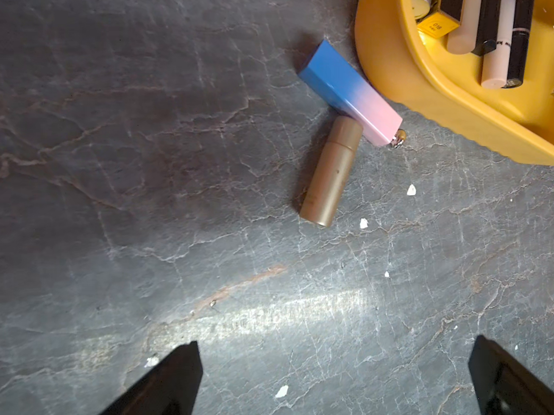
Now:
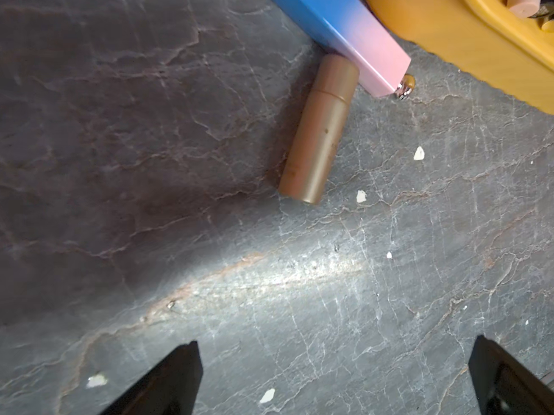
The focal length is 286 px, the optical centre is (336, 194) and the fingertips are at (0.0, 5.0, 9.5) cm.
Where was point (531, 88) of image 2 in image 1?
[497, 141]
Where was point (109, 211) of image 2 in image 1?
[176, 227]
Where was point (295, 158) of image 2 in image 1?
[313, 191]
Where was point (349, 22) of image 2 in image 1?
[355, 92]
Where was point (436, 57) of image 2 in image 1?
[422, 115]
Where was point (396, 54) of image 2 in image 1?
[390, 114]
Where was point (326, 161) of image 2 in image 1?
[337, 194]
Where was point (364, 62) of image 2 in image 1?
[366, 121]
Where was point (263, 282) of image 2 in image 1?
[283, 290]
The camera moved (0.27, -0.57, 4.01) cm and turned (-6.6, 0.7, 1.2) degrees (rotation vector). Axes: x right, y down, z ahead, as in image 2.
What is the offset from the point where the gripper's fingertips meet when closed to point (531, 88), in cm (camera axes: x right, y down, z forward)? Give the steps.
In image 1: (497, 141)
Lens distortion: small
Corrected for the turn = (497, 141) rotated by (6.6, -0.7, -1.2) degrees = (496, 103)
Parallax in x = 496 − 531 = -35 px
Pixels from centre = 496 − 336 = 160 px
Depth = (focal length × move right − pixels from centre × move ahead) ÷ parallax = (286 × 0.27 − 160 × 4.01) ÷ (-35) = (77.22 − 641.6) ÷ (-35) = -564.38 ÷ (-35) = 16.1 cm
Right of the camera ≈ 11.0 cm
Down from the camera ≈ -5.6 cm
From the fingertips = (right, down, depth) − fingertips = (11.0, -5.6, 16.1) − (0.0, 5.0, 9.5) = (11.0, -10.6, 6.6) cm
If I closed now, would that point be between the fingertips? no
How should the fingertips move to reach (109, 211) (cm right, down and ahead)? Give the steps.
In image 1: (176, 227)
Lens distortion: small
Corrected for the turn = (176, 227) rotated by (6.6, -0.7, -1.2) degrees = (173, 197)
Parallax in x = 173 − 109 = 64 px
Pixels from centre = 173 − 336 = -163 px
Depth = (focal length × move right − pixels from centre × move ahead) ÷ parallax = (286 × 0.27 − (-163) × 4.01) ÷ 64 = (77.22 − (-653.63)) ÷ 64 = 730.85 ÷ 64 = 11.4 cm
Right of the camera = (x − centre x) × depth ÷ focal length = (109 − 336) × 11.4 ÷ 286 = -9.0 cm
Down from the camera = (y − centre y) × depth ÷ focal length = (211 − 194) × 11.4 ÷ 286 = 0.7 cm
From the fingertips = (right, down, depth) − fingertips = (-9.0, 0.7, 11.4) − (0.0, 5.0, 9.5) = (-9.0, -4.3, 1.9) cm
If I closed now, would that point be between the fingertips? no
